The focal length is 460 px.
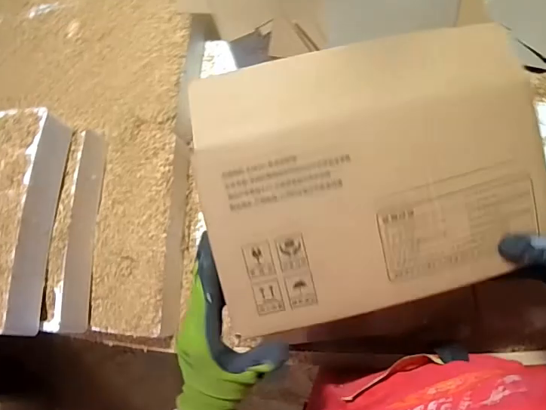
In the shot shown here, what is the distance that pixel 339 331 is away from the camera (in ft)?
1.920

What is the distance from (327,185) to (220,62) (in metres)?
0.472

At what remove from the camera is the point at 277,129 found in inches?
14.65

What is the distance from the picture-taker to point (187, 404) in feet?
1.332

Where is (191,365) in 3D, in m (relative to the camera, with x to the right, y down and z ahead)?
(-0.075, 0.144, 0.397)

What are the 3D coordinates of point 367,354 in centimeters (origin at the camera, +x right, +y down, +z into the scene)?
(12.6, 20.1, 59.3)

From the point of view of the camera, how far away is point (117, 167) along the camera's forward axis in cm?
66.7

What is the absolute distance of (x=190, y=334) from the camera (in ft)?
1.288

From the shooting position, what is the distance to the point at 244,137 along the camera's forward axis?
14.66 inches

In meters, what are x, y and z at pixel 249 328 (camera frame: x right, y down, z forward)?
(-0.021, 0.105, 0.386)

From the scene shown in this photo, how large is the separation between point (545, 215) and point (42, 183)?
0.588 m

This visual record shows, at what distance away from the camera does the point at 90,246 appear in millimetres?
641

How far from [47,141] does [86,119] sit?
15.9 centimetres

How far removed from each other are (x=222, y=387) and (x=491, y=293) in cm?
37.1

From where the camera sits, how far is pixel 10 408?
1281 mm

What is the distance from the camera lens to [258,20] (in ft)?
2.179
